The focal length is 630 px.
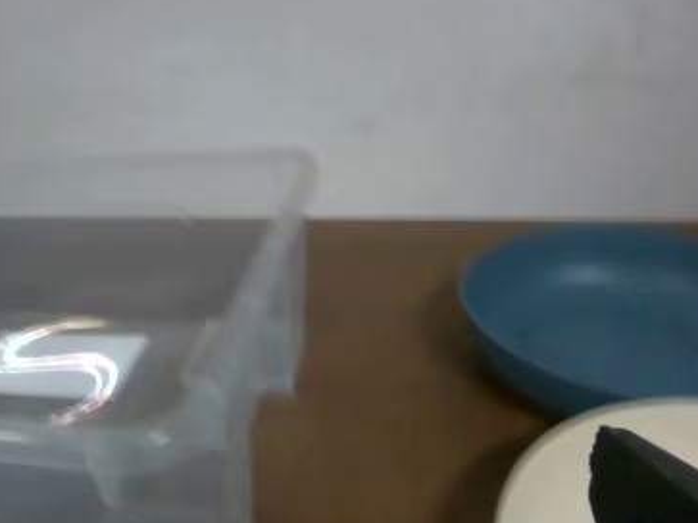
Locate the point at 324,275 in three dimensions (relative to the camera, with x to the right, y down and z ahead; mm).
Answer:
(-23, 12, 539)

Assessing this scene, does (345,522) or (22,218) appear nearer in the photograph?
(345,522)

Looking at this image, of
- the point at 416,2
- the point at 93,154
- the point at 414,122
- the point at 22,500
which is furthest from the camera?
the point at 93,154

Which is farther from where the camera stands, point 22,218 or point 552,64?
point 552,64

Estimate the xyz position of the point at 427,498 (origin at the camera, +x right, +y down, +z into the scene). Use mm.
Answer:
(39, 121, 331)

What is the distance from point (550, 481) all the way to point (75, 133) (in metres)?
0.571

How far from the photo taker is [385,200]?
64.2cm

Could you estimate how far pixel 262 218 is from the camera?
427 millimetres

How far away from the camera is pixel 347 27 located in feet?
1.866

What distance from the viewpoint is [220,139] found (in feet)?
2.067

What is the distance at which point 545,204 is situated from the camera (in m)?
0.627

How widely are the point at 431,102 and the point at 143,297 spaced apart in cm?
31.9

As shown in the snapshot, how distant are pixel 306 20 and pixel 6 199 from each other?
309 mm

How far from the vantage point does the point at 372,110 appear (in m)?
0.602

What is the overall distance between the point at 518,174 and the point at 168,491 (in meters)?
0.491

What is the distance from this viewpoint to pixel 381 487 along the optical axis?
1.105 ft

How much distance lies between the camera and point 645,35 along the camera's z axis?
1.803 ft

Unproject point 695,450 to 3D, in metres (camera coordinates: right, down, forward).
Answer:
(0.156, 0.086, 0.311)

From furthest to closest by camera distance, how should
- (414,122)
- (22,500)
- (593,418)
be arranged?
1. (414,122)
2. (593,418)
3. (22,500)

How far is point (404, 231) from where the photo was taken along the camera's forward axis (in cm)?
61.2

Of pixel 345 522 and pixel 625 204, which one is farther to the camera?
pixel 625 204

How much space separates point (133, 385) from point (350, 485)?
165 millimetres

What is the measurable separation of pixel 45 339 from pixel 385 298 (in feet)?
0.879
